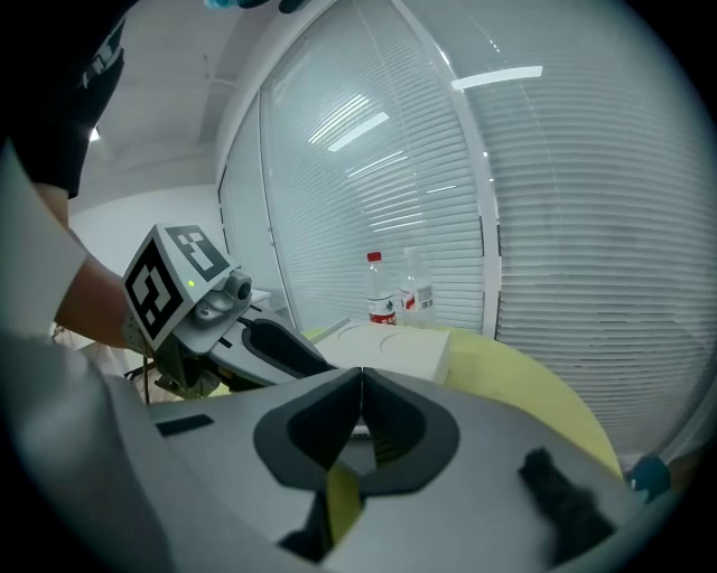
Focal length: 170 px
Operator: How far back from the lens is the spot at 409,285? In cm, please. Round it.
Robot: Approx. 33 cm
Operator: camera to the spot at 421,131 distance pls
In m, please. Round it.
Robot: Approx. 0.37 m
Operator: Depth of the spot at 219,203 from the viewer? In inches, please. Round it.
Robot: Approx. 85 in
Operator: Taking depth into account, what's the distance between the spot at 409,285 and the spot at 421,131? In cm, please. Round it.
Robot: Approx. 45 cm
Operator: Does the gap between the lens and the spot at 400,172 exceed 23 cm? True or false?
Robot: True
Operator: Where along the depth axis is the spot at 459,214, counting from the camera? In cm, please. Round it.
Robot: Approx. 39 cm
